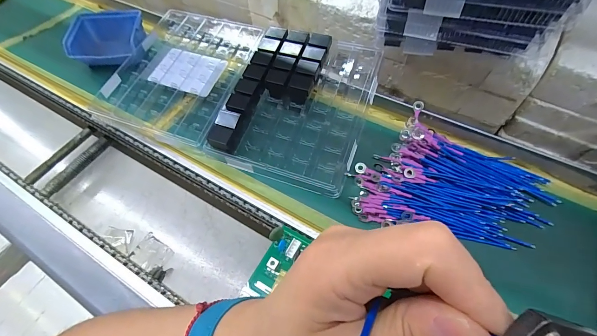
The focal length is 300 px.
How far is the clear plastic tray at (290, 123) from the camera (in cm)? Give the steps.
Edge pixels: (316, 33), (269, 179)
Actual span ≈ 19.0 cm
Span in the image = √((316 - 269)² + (179 - 33)²) = 153 px
Depth = focal length × actual span / span in the image = 300 × 19.0 / 153 = 37.3 cm
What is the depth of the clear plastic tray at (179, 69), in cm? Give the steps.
Edge pixels: (94, 110), (264, 30)
Actual span ≈ 26.5 cm
Span in the image = √((264 - 94)² + (110 - 30)²) = 188 px
Depth = focal length × actual span / span in the image = 300 × 26.5 / 188 = 42.3 cm
